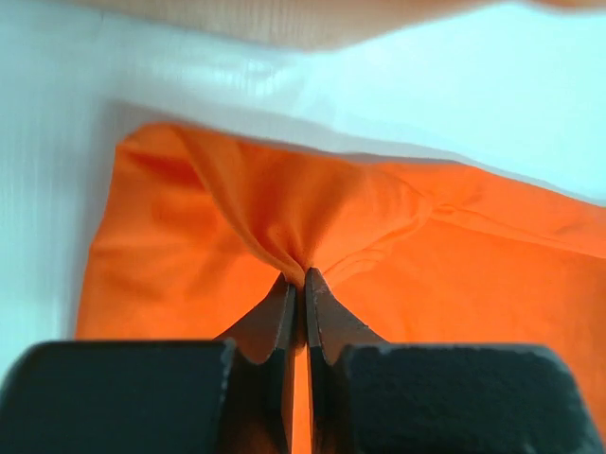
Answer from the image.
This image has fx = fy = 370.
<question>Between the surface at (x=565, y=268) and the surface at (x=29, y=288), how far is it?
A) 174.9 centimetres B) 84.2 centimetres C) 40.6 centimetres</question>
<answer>C</answer>
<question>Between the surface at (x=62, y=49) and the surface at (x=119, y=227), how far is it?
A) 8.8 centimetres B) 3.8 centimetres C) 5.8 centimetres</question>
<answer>A</answer>
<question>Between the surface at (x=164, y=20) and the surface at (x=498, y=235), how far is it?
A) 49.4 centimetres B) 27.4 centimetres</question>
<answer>B</answer>
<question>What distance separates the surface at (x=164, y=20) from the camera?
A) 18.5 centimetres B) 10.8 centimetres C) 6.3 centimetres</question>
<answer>A</answer>
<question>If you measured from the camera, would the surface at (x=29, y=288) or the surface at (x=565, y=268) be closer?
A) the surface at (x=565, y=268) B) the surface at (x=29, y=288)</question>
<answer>B</answer>
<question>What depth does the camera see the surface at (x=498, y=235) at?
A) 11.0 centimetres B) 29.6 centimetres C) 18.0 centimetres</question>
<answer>B</answer>
